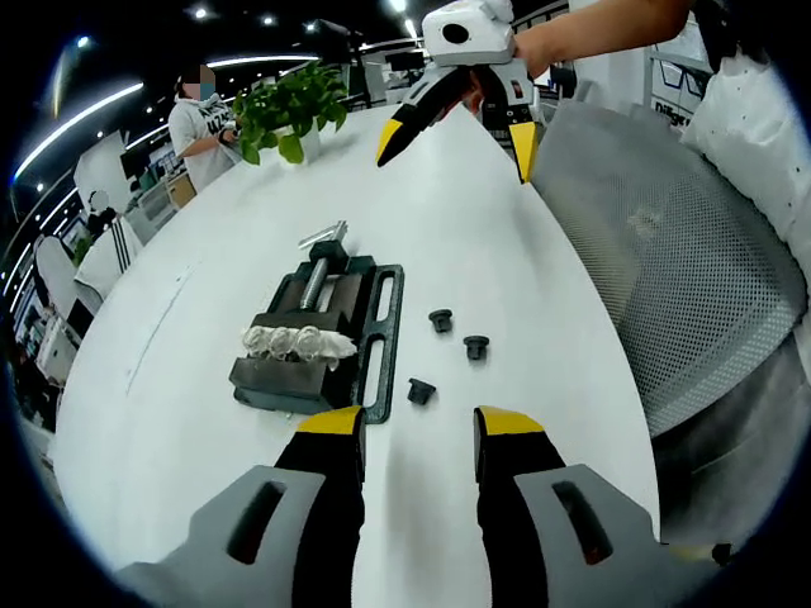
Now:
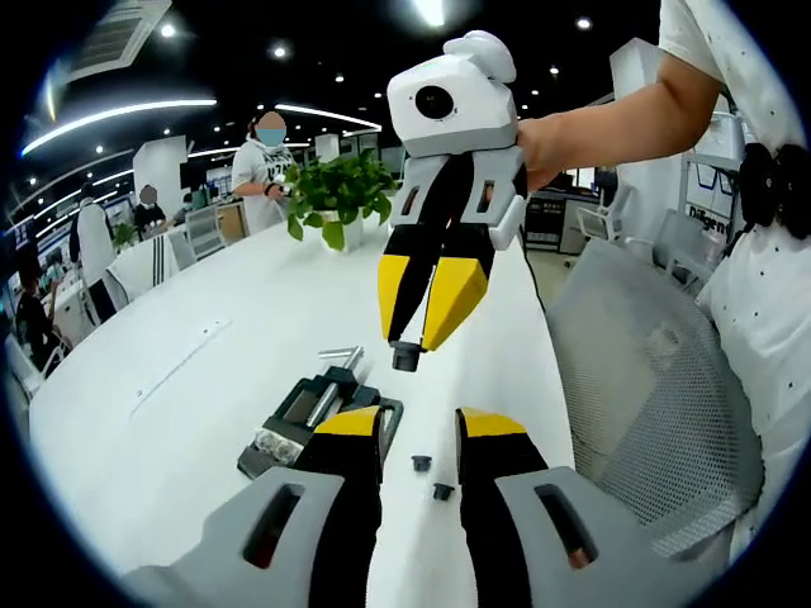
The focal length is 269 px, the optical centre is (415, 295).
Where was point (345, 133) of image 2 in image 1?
[281, 73]
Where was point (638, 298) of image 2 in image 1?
[622, 141]
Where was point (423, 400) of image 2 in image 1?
[424, 261]
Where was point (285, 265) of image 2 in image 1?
[246, 194]
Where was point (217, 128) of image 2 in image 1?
[149, 109]
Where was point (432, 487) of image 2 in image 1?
[462, 346]
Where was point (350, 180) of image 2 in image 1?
[299, 93]
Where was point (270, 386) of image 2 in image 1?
[254, 297]
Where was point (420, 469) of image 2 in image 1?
[441, 329]
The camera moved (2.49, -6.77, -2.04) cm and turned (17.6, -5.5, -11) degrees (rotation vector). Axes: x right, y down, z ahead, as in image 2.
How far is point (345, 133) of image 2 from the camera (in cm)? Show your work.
Match in image 1: (281, 73)
Lens distortion: too large to triangulate
Depth by eye ≈ 509.1 cm
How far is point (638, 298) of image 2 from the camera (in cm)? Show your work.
Match in image 1: (622, 141)
Lens distortion: too large to triangulate
Depth by eye ≈ 23.7 cm
